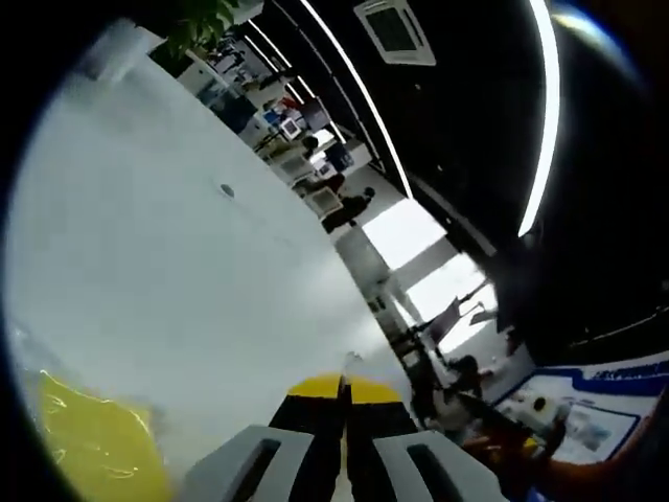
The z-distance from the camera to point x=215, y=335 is 0.181 meters.
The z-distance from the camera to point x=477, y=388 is 1.387 meters.
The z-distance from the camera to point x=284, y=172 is 2.600 meters.
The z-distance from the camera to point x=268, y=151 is 2.525 meters.
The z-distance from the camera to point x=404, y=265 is 5.190 meters.
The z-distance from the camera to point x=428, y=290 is 4.765 meters.
